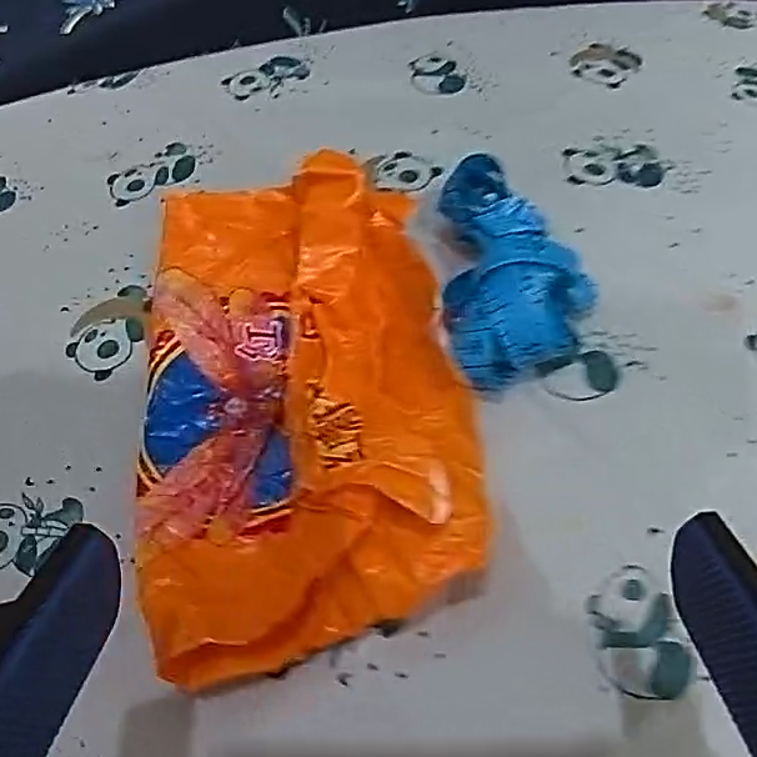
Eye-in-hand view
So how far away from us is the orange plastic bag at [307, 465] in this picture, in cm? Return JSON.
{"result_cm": 16.0}

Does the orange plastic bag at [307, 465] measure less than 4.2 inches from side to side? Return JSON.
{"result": true}

